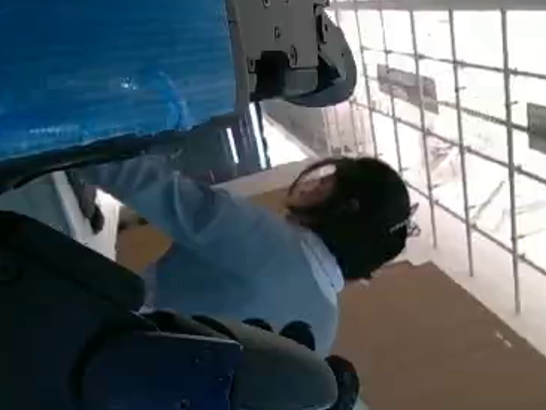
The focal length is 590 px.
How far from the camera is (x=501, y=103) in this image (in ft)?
11.844

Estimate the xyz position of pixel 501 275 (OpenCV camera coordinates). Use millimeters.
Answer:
(1508, 467, 3893)

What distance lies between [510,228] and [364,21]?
7.066 ft

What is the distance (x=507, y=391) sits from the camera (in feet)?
8.756

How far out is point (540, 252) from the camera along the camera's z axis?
3572 millimetres

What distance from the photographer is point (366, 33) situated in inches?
193.84

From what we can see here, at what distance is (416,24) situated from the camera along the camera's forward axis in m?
4.271

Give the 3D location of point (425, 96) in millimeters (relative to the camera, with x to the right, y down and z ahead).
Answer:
(1111, -790, 4361)

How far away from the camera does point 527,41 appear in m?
3.293

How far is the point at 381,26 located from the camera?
4.638 meters

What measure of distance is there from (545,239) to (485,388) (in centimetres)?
121.6

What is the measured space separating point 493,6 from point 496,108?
598mm

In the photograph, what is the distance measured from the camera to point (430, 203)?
179.08 inches

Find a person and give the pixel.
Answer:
(252, 255)
